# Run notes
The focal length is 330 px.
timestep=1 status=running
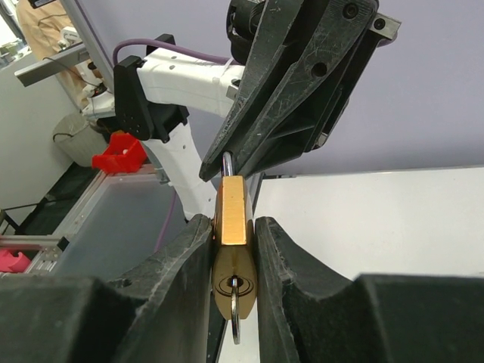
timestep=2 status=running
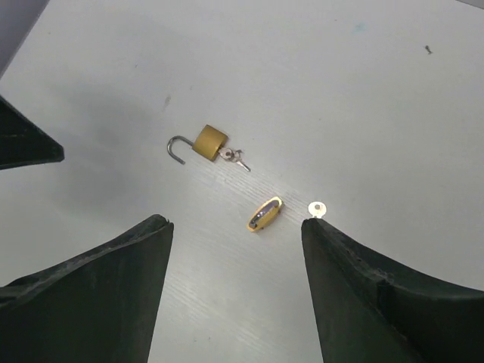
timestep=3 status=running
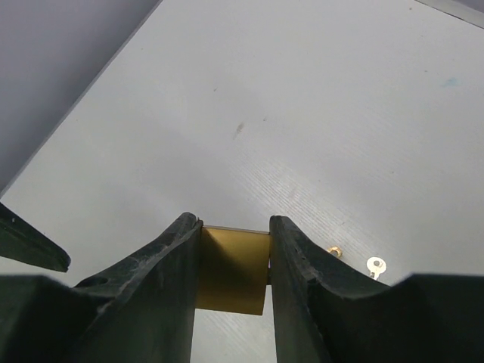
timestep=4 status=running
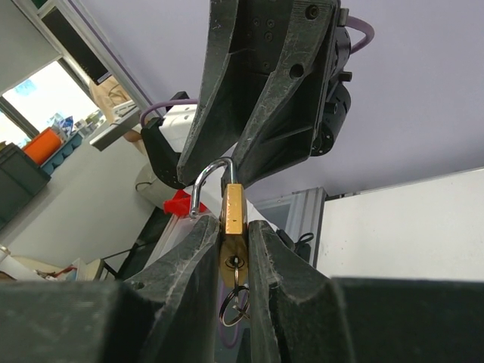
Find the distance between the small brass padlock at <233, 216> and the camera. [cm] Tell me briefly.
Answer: About 13.7 centimeters from the camera.
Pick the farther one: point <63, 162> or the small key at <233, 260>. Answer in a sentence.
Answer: Point <63, 162> is further away.
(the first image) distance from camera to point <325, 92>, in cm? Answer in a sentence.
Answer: It's 19.5 centimeters away.
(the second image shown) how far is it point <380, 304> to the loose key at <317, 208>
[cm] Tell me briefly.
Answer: Straight line: 31.4 centimeters.
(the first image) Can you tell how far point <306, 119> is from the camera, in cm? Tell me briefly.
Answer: Somewhere near 20.4 centimeters.
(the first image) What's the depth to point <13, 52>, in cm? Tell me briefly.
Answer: About 234.8 centimeters from the camera.
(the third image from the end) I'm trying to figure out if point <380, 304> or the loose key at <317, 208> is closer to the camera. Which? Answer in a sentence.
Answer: Pretty sure it's point <380, 304>.
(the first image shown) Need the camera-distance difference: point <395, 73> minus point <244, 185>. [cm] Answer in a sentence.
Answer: Point <395, 73> is 51.1 centimeters farther back.
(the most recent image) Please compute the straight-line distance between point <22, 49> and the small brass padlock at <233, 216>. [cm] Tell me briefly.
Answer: About 314.1 centimeters.
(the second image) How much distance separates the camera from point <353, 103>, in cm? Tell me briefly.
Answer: Roughly 38.6 centimeters.
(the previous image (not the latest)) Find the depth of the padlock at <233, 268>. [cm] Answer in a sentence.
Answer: I'd say 14.1 centimeters.
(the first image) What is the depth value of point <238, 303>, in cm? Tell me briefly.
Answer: About 12.0 centimeters from the camera.
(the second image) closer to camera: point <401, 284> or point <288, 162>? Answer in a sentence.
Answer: Point <401, 284> is closer.
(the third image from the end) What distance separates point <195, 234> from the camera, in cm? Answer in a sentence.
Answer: It's 39.7 centimeters away.
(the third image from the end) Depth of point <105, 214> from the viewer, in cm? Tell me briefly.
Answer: 42.3 centimeters.
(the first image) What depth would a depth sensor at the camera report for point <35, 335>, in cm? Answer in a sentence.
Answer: It's about 3.0 centimeters away.
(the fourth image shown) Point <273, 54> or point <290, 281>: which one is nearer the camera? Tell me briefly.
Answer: Going with point <290, 281>.
